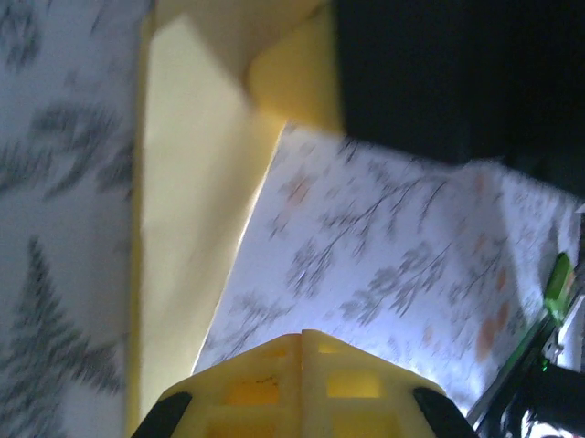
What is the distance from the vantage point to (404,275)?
201 millimetres

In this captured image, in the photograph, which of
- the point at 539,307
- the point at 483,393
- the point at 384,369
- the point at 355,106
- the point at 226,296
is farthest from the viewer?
the point at 539,307

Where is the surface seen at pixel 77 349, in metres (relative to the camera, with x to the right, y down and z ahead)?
(-0.058, 0.035, 0.094)

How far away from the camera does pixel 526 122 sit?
3.58 inches

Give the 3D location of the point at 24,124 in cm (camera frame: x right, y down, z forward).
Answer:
(-6.3, -2.2, 8.2)

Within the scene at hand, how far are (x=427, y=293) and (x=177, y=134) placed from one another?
17.9cm

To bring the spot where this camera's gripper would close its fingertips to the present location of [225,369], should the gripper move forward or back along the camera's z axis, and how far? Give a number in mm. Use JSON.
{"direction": "back", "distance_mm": 22}

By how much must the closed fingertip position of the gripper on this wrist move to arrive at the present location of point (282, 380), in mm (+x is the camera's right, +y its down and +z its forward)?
(-4, -3, -26)

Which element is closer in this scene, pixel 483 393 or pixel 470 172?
pixel 470 172

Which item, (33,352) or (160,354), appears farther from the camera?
(160,354)

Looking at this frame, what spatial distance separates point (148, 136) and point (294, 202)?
6.0cm

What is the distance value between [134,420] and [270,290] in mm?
59

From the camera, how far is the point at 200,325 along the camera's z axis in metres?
0.12

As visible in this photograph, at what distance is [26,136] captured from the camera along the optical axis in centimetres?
8.2

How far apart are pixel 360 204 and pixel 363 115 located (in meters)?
0.08

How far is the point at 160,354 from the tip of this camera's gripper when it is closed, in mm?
46

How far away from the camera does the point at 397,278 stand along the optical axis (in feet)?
0.64

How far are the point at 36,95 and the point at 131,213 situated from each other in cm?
3.6

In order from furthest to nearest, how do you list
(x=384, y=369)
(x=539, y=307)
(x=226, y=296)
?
1. (x=539, y=307)
2. (x=226, y=296)
3. (x=384, y=369)

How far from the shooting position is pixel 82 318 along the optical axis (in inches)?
3.70

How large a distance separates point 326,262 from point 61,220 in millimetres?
101

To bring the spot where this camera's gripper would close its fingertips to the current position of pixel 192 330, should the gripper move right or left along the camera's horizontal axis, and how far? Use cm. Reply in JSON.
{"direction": "left", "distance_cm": 3.5}

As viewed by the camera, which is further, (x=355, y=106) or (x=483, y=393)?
(x=483, y=393)

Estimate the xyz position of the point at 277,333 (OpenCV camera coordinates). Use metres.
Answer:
(-0.007, 0.045, 0.141)

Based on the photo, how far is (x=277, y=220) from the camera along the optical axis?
0.14m

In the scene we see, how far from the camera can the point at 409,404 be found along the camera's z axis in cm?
5.8

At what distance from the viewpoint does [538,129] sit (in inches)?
3.45
